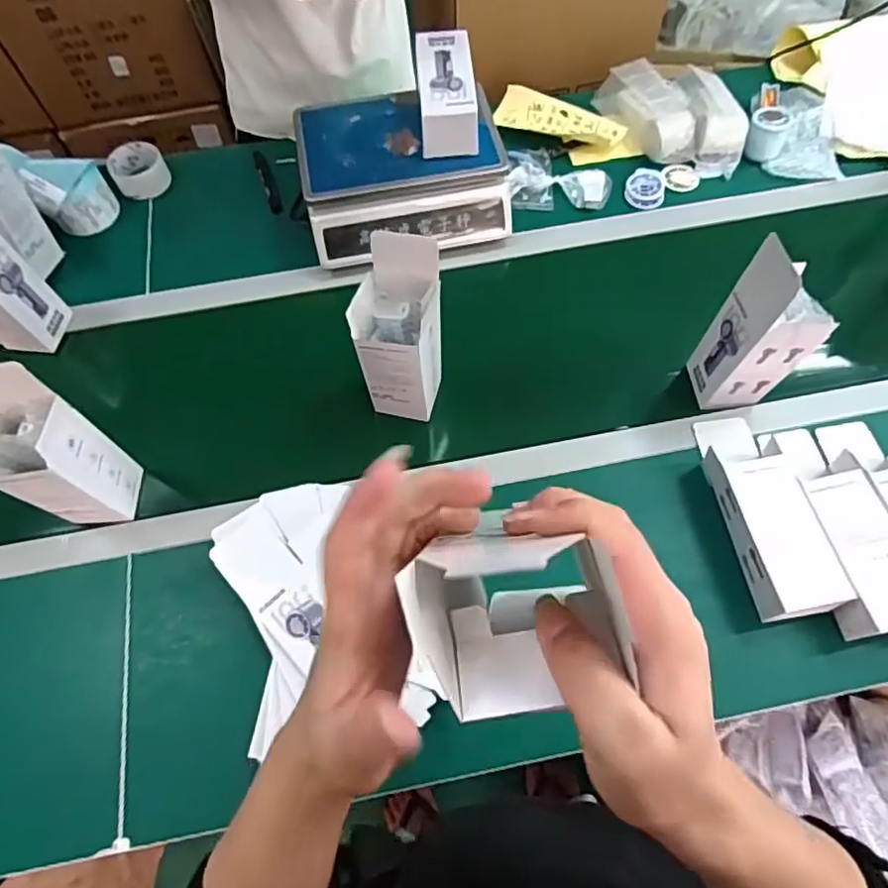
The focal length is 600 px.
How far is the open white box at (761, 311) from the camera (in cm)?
68.1
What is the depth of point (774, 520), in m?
0.647
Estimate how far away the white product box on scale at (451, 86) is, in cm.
82.3
